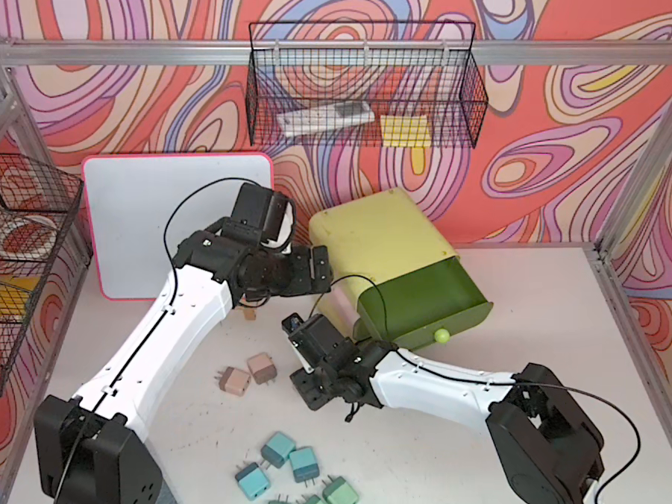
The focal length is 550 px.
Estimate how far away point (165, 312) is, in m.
0.535
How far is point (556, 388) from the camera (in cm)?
55.7
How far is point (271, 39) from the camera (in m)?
0.905
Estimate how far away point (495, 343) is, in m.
1.075
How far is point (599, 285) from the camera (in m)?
1.176
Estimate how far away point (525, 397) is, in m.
0.578
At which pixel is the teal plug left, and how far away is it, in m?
(250, 477), 0.876 m
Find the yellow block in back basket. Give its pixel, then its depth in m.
(418, 127), 0.919 m
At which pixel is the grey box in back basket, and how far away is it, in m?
(341, 113), 0.899 m
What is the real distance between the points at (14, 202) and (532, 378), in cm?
93.0
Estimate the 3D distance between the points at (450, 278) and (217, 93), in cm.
53.4
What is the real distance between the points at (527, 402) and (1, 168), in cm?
92.1
